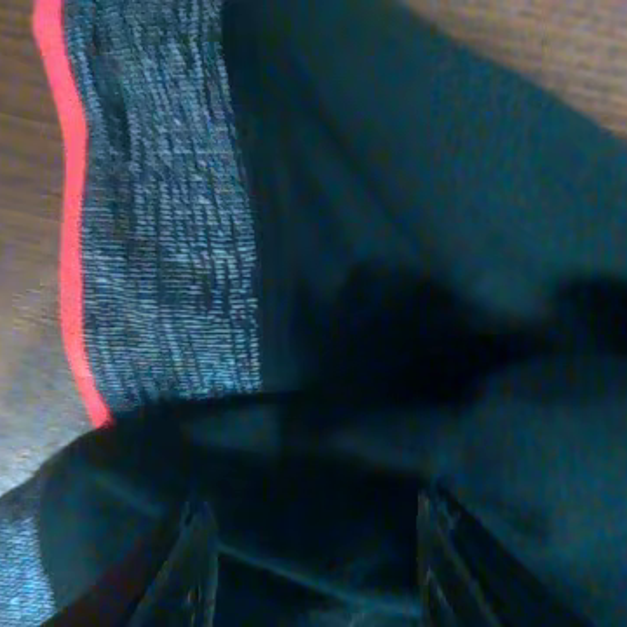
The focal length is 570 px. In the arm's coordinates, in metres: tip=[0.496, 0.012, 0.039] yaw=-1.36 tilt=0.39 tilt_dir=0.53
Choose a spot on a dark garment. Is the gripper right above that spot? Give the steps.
Dark garment: at (559, 323)
Spot straight below the gripper: (333, 457)
Offset right in the picture ~ 0.048 m
Offset up in the picture ~ 0.030 m
Picture right, in the arm's axes = (cos(yaw), sin(yaw)) = (cos(-1.36), sin(-1.36)) = (0.209, -0.978)
Picture up, in the arm's axes = (-sin(yaw), cos(yaw)) = (0.978, 0.209)
Move = offset right * picture right + offset up * picture up = 0.048 * (0.209, -0.978) + 0.030 * (0.978, 0.209) = (0.039, -0.041) m
Goal = tip + move = (0.496, 0.012) + (0.039, -0.041) = (0.535, -0.029) m
Distance to move = sqrt(0.039**2 + (-0.041)**2) = 0.057 m
Lined up (within 0.02 m)? 0.057 >= 0.02, so no
